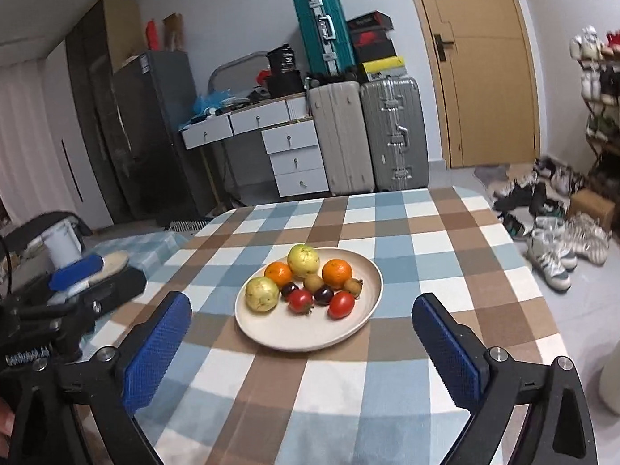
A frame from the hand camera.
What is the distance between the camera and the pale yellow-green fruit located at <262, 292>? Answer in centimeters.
Around 36.3 cm.

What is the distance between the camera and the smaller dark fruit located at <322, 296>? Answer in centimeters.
Around 36.4 cm.

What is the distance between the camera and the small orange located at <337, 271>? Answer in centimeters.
Around 38.2 cm.

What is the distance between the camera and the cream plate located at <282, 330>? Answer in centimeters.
Around 34.2 cm.

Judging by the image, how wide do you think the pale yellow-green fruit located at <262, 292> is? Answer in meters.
Around 0.048 m.

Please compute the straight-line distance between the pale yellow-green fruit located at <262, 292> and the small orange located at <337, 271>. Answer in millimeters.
Around 108 mm.

